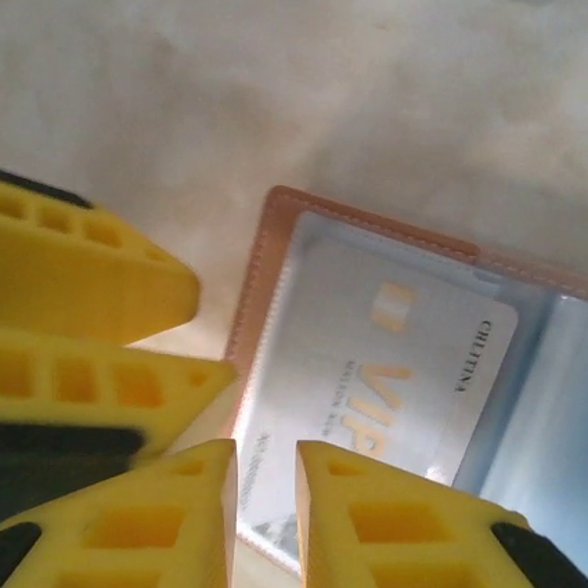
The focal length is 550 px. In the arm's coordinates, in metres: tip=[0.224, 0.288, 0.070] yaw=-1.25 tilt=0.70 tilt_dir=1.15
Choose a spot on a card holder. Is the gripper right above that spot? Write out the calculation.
Card holder: pixel (404, 345)
Going straight down, the gripper lands at: (373, 403)
Offset right in the image ≈ 0.008 m
Offset up in the image ≈ 0.015 m
Image right, in the arm's axes = (cos(yaw), sin(yaw)) = (cos(-1.25), sin(-1.25)) = (0.315, -0.949)
Image up, in the arm's axes = (-sin(yaw), cos(yaw)) = (0.949, 0.315)
Move = offset right × image right + offset up × image up = 0.008 × (0.315, -0.949) + 0.015 × (0.949, 0.315) = (0.017, -0.003) m
Target = tip + move = (0.224, 0.288) + (0.017, -0.003) = (0.241, 0.285) m
Distance to move = √(0.017² + (-0.003)²) = 0.017 m
Lined up (within 0.02 m)? 0.017 < 0.02, so yes
